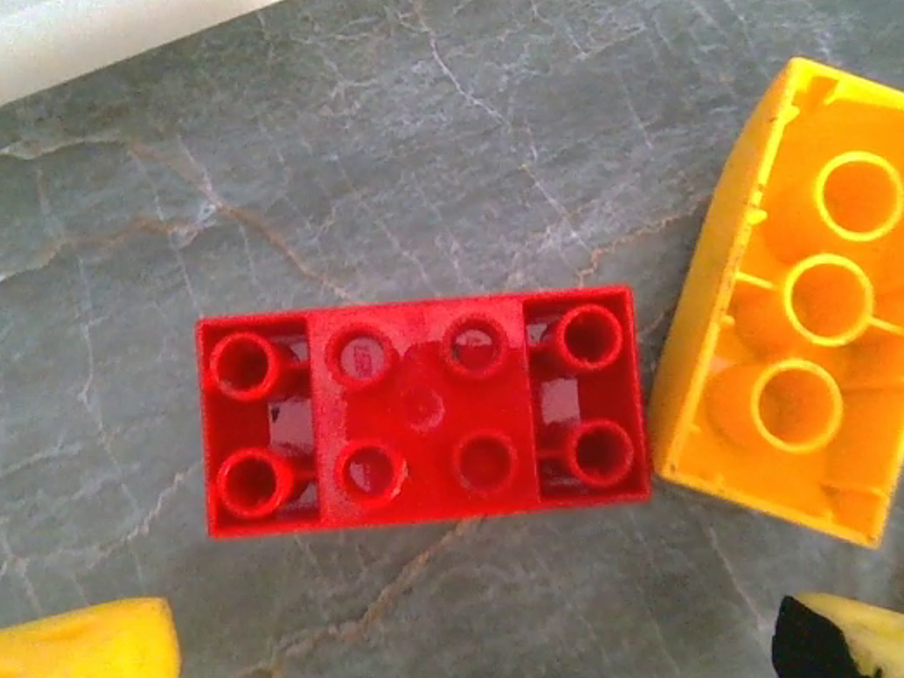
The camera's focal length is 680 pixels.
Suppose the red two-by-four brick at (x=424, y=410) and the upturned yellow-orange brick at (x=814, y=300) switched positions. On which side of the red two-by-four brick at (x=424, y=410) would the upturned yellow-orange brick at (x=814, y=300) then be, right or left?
left
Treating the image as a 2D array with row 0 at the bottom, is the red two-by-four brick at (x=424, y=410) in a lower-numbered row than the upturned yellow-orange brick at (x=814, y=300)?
yes
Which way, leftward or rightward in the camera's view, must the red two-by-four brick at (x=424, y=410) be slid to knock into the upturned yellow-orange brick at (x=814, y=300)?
rightward
